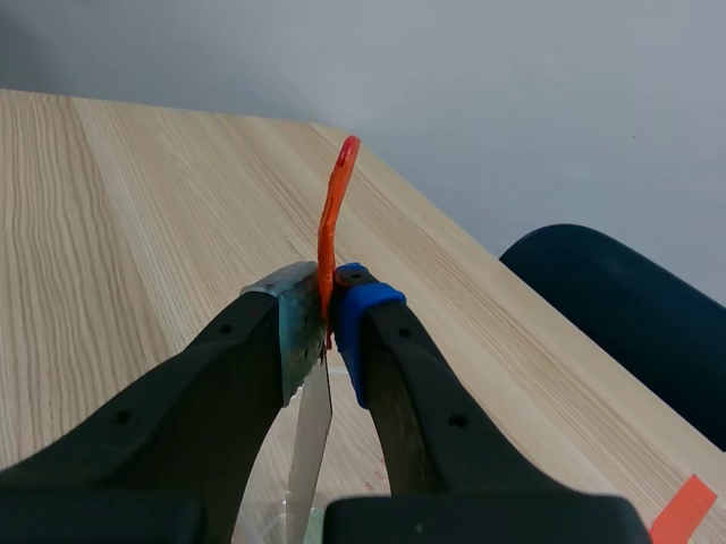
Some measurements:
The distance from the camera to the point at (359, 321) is 10.2 cm.
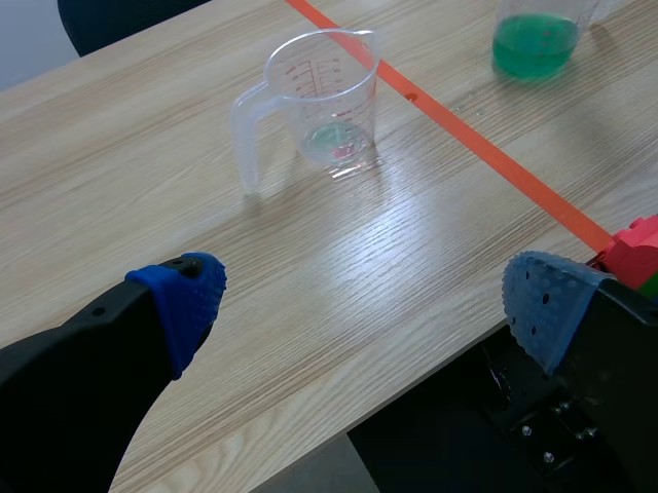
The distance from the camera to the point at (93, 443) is 7.1 cm.
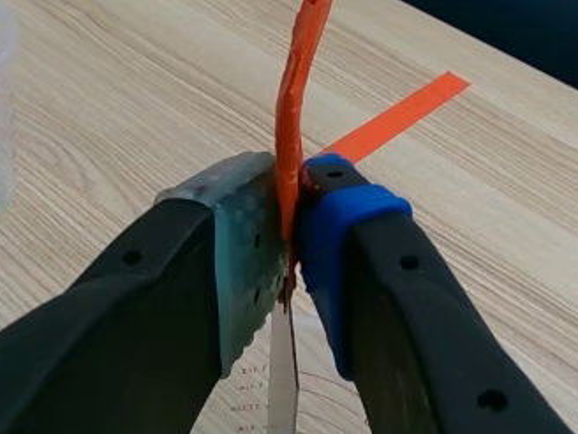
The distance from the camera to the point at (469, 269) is 34.4 cm.
